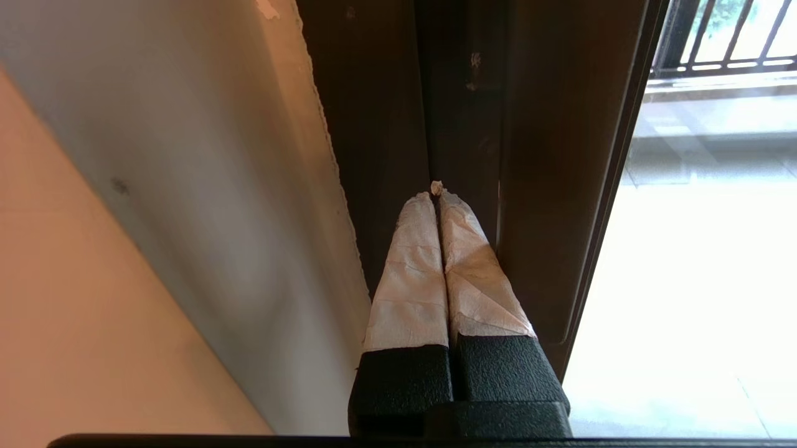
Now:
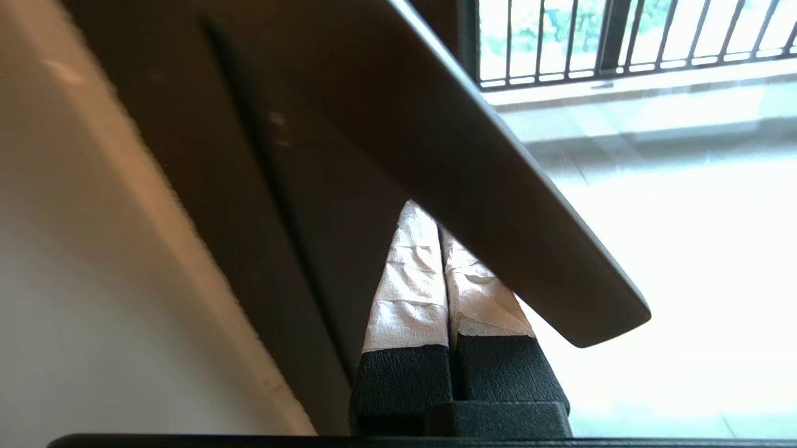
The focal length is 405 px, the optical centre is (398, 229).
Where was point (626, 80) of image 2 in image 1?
[703, 78]
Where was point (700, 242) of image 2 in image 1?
[775, 257]
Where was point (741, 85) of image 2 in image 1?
out of view
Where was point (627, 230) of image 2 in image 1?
[691, 237]
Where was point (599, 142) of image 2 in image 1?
[671, 143]
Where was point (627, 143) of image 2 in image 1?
[702, 146]
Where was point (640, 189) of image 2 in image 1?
[709, 195]
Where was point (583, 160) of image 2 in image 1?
[646, 161]
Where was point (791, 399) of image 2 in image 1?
out of view
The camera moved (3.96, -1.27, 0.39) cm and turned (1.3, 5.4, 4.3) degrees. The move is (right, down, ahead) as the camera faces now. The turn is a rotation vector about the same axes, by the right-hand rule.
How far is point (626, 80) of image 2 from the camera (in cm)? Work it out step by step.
Same point in image 1: (703, 78)
Lens distortion: small
Without the rotation = (703, 78) rotated by (-1.3, -5.4, -4.3) degrees = (634, 78)
Shift in x = 634 - 626 = 8 px, too small to triangulate
Depth by eye ≈ 159.0 cm
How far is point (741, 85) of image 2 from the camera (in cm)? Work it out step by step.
Same point in image 1: out of view, so can't triangulate
Depth by eye ≈ 152.6 cm
